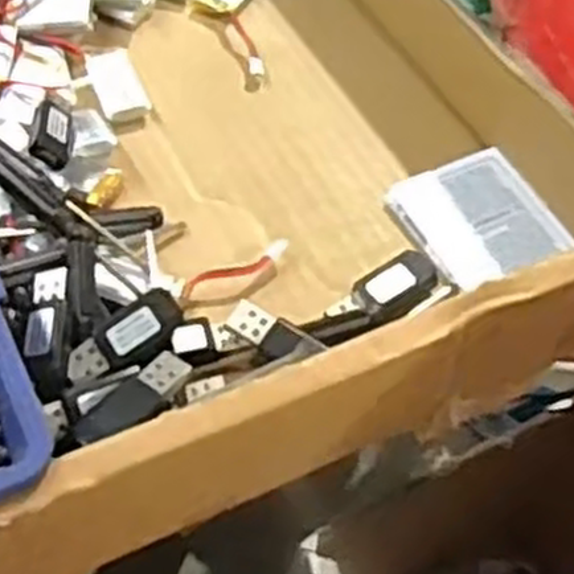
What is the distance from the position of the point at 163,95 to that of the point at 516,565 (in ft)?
2.41

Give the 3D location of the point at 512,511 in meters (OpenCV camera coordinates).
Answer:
(0.210, 0.209, 1.039)

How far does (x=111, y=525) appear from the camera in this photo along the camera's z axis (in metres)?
0.30

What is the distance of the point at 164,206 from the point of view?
0.40 metres

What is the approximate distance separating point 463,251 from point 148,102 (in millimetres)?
145

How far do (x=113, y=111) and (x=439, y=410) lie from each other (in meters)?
0.18

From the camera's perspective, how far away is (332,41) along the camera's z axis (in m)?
0.47

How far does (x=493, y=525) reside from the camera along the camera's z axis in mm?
1046

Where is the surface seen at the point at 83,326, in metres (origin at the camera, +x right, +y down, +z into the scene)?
(-0.069, 0.013, 0.341)

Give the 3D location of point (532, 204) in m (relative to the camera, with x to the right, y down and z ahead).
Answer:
(0.096, -0.034, 0.416)

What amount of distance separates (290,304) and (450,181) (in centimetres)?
8.7

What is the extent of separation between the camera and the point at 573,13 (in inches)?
16.44

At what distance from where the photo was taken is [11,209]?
1.210 ft

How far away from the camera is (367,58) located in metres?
0.47

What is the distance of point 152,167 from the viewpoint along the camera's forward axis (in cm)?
41.4

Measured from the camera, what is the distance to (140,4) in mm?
455
